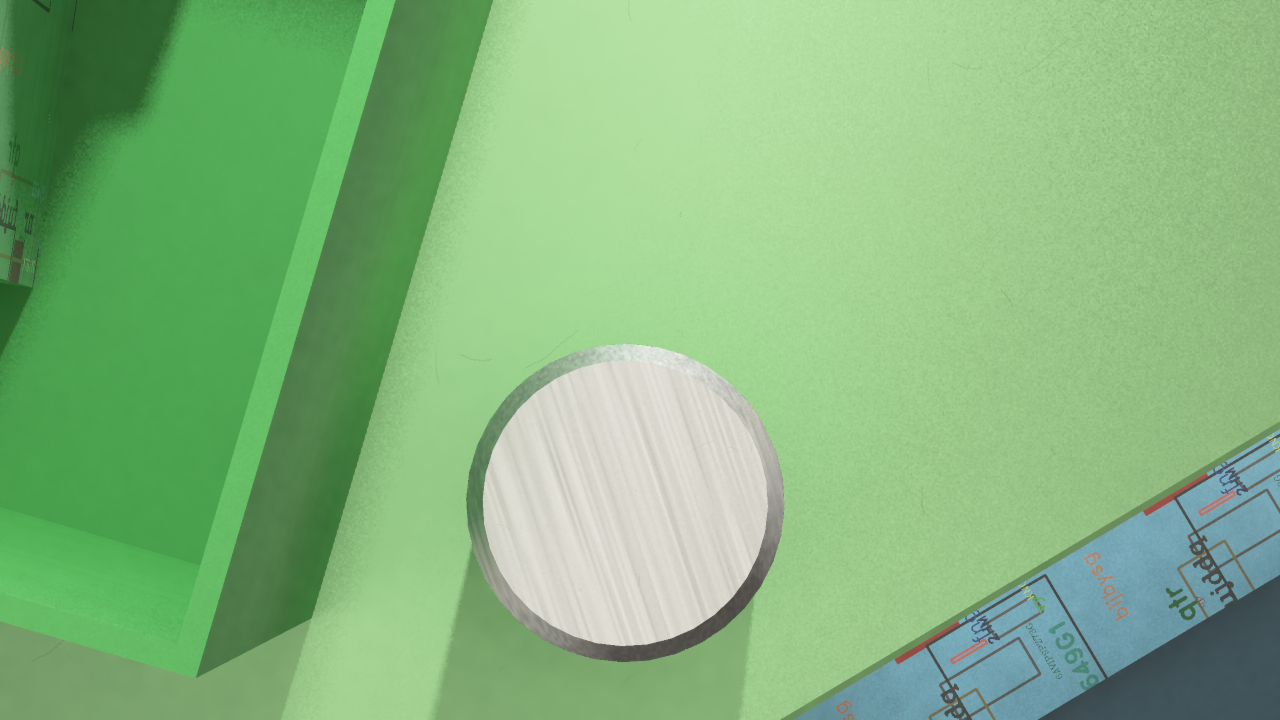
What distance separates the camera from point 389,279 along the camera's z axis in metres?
0.768

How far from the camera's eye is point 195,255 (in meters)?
0.826

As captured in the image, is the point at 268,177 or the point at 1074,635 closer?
the point at 268,177

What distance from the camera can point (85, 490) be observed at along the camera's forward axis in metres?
0.824

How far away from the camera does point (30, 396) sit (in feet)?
2.707

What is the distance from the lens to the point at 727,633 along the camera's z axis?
82.7cm

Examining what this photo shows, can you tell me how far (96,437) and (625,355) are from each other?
17.7cm

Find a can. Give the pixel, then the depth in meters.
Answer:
(625,503), 0.718 meters

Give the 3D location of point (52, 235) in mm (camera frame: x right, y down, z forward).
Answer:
(-156, -33, 826)

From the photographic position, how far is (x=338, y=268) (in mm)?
648

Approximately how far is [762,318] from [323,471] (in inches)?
5.68

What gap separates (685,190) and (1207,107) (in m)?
0.142

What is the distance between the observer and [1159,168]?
0.831m

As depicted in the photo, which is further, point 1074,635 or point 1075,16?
point 1074,635

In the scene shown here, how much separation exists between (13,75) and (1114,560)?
3.642 feet

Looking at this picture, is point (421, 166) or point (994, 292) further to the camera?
point (994, 292)

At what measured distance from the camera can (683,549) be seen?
71.7 cm

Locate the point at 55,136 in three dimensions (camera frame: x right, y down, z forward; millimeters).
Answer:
(-155, -59, 825)
